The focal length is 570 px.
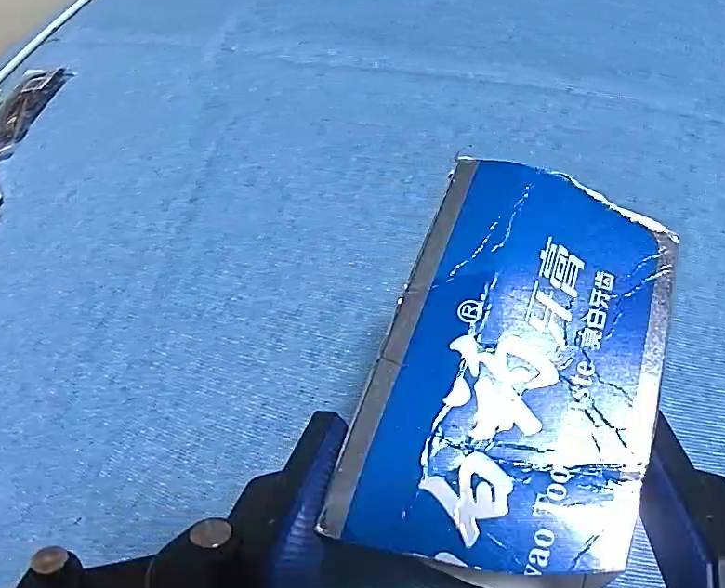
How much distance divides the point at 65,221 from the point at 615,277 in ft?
0.850

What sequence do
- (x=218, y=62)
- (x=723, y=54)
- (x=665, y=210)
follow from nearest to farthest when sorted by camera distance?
(x=665, y=210) → (x=723, y=54) → (x=218, y=62)

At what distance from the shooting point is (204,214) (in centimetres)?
24.2

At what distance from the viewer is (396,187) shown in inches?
9.05

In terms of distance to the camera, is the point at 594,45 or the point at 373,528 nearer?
the point at 373,528

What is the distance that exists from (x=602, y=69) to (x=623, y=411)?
0.231m

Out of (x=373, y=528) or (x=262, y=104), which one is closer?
(x=373, y=528)

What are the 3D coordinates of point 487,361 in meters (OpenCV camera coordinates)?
(0.021, 0.012, 0.095)

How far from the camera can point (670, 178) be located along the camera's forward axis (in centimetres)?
20.8

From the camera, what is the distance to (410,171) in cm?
23.4

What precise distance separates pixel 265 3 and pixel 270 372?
0.292 meters

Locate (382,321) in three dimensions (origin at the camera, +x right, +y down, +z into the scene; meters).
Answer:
(0.007, 0.009, 0.193)

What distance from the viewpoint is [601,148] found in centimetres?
22.4

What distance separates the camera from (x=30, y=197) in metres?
0.283

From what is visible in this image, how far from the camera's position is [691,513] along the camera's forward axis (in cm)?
7.2

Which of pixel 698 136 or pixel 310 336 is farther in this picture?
pixel 698 136

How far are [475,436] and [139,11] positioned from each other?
461 mm

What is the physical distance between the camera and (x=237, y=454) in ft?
0.573

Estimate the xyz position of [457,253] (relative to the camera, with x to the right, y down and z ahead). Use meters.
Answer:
(0.018, -0.008, 0.106)

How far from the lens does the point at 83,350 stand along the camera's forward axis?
0.693 feet

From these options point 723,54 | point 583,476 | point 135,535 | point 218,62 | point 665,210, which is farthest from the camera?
point 218,62

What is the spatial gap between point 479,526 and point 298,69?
0.896 feet

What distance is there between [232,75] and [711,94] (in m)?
0.263
